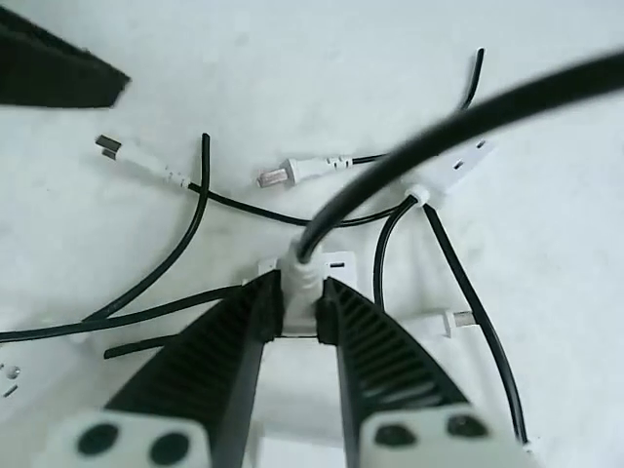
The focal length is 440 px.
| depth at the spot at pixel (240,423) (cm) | 10 |
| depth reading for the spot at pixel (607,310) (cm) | 23 |
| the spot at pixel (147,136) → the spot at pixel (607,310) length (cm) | 27 |
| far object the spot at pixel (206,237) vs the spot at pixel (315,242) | spot at pixel (206,237) |
